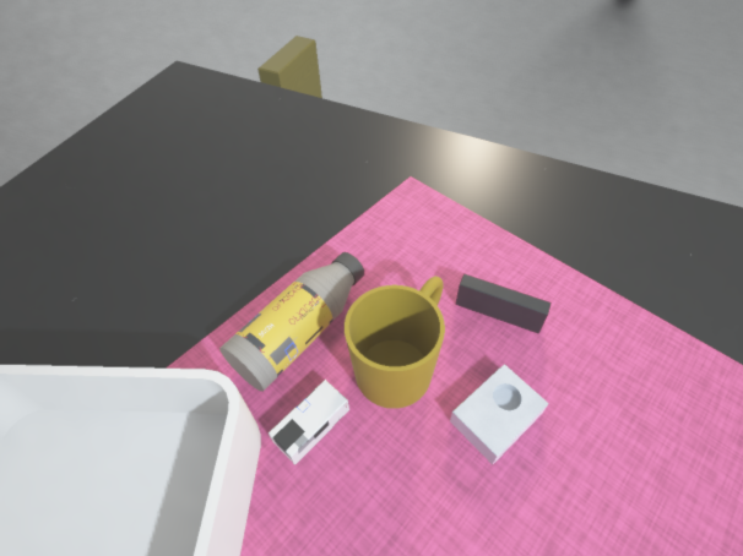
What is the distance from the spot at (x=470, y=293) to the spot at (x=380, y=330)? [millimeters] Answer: 87
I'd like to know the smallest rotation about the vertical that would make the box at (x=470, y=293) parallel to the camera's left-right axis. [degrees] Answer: 25
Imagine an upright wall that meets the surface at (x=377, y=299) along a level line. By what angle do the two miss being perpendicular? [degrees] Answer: 87
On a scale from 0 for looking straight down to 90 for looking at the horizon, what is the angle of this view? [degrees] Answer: 37
